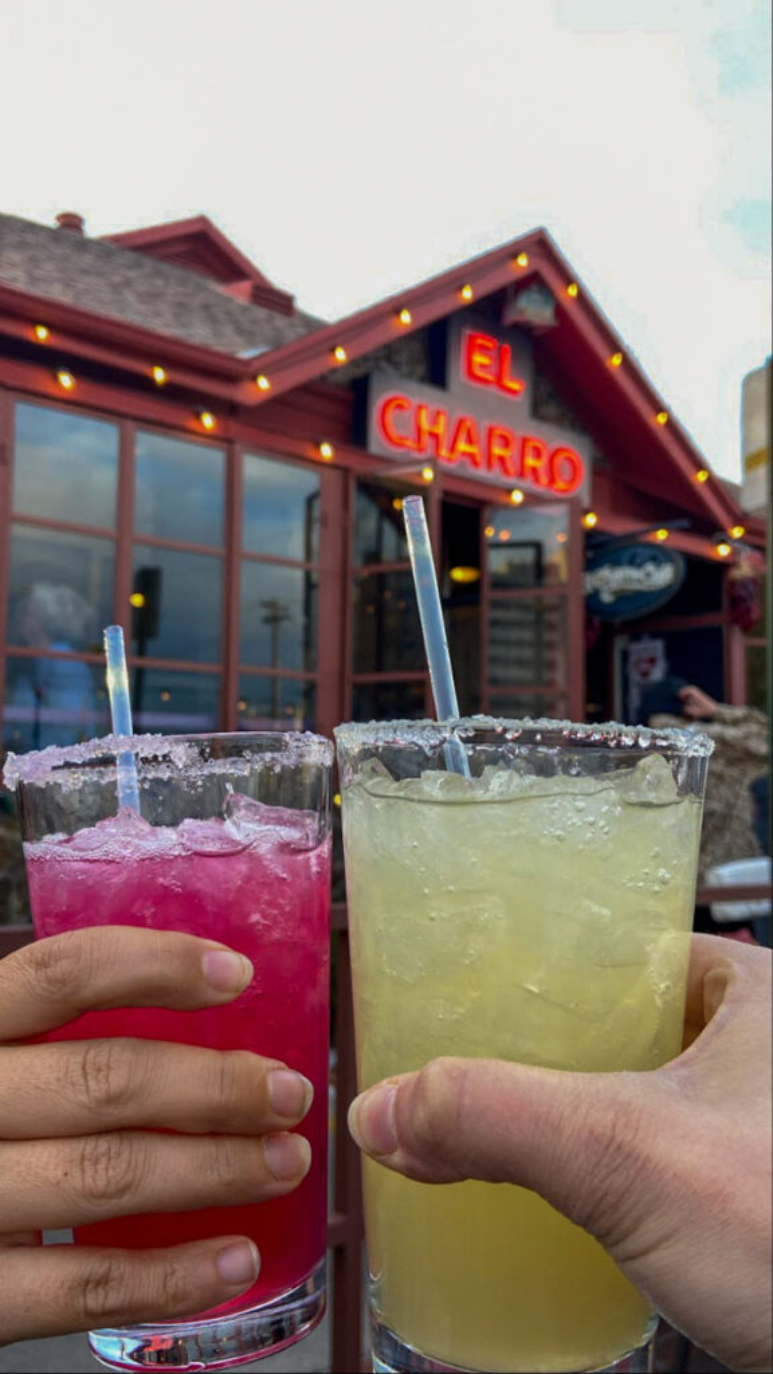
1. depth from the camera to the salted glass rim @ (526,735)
around 0.346 m
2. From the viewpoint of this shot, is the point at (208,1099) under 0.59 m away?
yes
